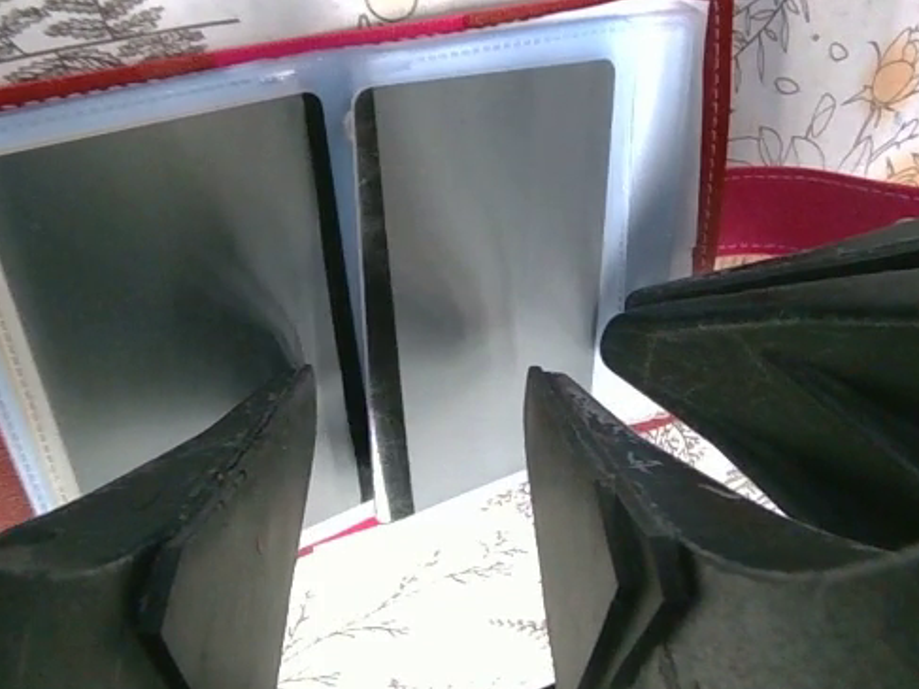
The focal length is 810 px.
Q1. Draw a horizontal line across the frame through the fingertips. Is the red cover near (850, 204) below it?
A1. No.

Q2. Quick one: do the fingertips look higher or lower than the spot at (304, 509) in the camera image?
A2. The fingertips are higher in the camera image.

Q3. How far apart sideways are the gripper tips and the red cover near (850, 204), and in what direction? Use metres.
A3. The lateral offset of the red cover near (850, 204) from the gripper fingertips is 0.093 m right.

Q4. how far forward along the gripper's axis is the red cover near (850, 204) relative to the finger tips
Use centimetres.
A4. To be level with the red cover near (850, 204), the gripper must still advance 4.6 cm.

